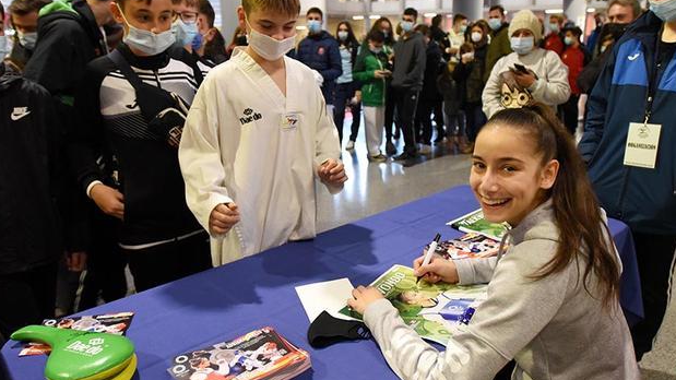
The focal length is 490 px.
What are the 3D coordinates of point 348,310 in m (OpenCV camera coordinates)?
(0.03, 0.31, 1.26)

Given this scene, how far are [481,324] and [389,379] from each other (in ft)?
0.74

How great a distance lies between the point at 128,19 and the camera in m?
1.68

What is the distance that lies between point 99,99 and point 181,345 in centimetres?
99

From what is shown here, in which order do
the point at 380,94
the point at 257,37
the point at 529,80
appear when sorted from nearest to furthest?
the point at 257,37
the point at 529,80
the point at 380,94

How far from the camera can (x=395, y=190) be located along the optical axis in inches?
191

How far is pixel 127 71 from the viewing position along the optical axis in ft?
5.56

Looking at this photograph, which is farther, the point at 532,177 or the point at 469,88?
the point at 469,88

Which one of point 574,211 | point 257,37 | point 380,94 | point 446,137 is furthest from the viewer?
point 446,137

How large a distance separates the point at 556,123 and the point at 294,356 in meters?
0.76

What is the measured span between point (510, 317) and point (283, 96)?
99cm

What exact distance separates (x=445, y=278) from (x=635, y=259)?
2.90ft

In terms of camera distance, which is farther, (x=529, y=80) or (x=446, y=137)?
(x=446, y=137)

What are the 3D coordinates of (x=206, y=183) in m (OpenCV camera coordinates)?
(-0.38, -0.02, 1.45)

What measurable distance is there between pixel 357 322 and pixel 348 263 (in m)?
0.37

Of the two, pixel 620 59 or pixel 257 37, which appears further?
pixel 620 59

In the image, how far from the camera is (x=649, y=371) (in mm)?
2164

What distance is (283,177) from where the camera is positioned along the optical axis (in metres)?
1.63

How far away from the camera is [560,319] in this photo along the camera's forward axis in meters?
0.99

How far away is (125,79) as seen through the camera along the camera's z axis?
5.57ft

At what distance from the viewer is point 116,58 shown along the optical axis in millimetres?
1712

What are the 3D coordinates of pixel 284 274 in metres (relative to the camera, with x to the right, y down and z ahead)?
(-0.16, 0.25, 1.48)

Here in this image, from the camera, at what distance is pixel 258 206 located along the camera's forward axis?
64.2 inches
